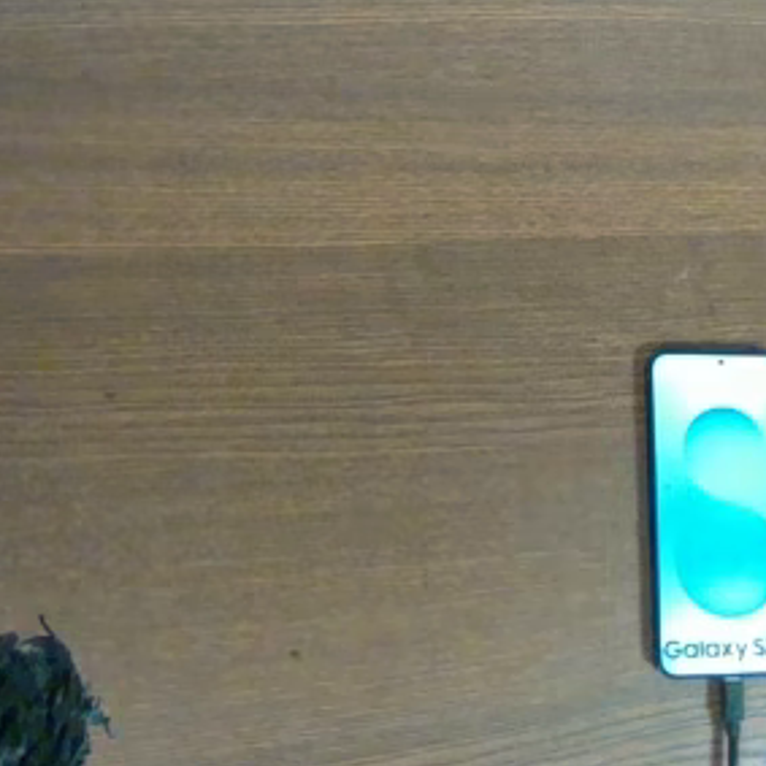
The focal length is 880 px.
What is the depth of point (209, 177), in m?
0.431
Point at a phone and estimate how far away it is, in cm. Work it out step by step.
Location: (721, 450)
Endpoints: (722, 349), (730, 674)
Apparent size = √((730 − 722)² + (674 − 349)²) = 325 px
Physical size ≈ 15.9 cm
Depth = focal length × physical size ÷ apparent size = 880 × 15.9 ÷ 325 = 43.1 cm
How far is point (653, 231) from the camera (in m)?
0.464
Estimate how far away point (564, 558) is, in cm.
42.8
